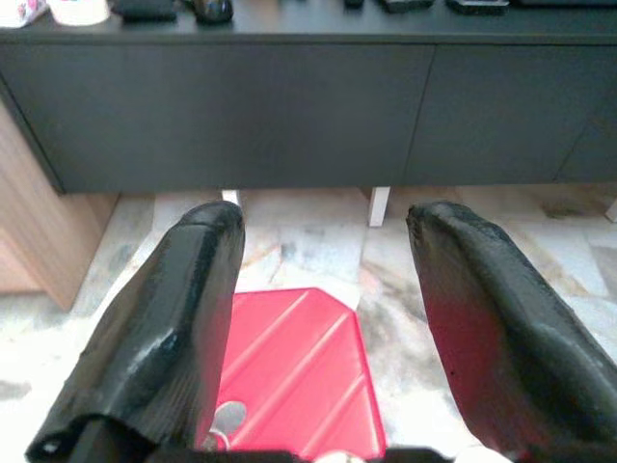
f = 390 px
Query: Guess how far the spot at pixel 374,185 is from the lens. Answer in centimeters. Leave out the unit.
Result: 90.8
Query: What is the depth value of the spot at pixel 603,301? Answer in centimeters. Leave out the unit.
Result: 96.1
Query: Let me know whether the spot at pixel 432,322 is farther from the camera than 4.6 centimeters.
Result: yes
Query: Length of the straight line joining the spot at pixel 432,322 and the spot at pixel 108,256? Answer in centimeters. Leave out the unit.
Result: 108.6
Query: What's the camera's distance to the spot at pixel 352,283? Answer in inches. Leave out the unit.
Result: 38.5
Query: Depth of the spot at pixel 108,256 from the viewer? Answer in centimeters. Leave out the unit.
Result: 102.2
